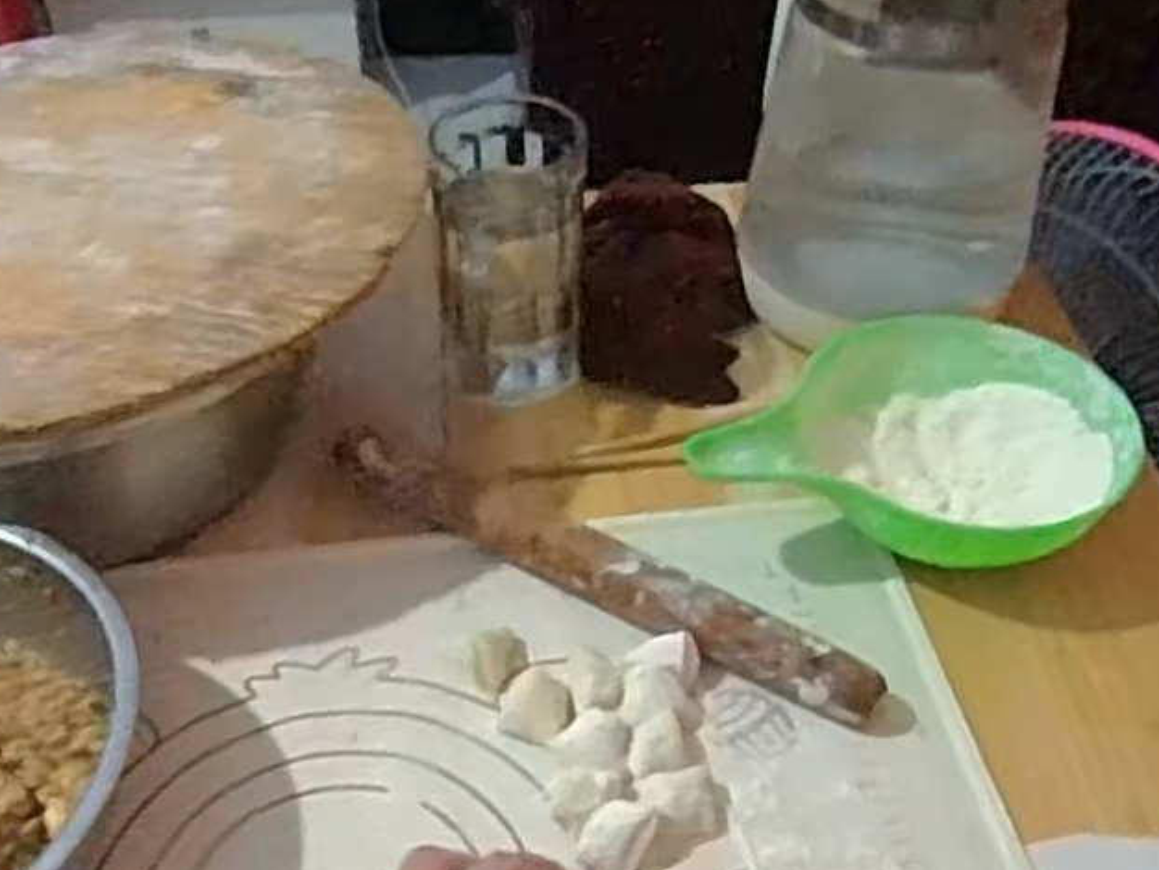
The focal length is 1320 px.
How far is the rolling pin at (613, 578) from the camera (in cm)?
60.1
